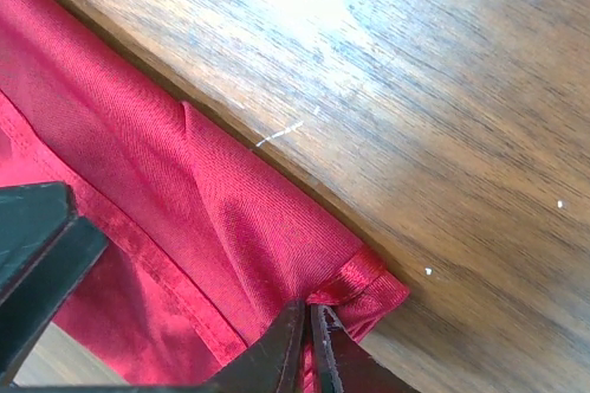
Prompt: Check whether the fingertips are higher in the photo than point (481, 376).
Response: yes

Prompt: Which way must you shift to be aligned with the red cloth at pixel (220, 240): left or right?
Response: left

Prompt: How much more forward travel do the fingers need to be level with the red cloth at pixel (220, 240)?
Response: 14 millimeters

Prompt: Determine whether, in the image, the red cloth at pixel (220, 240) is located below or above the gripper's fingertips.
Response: above

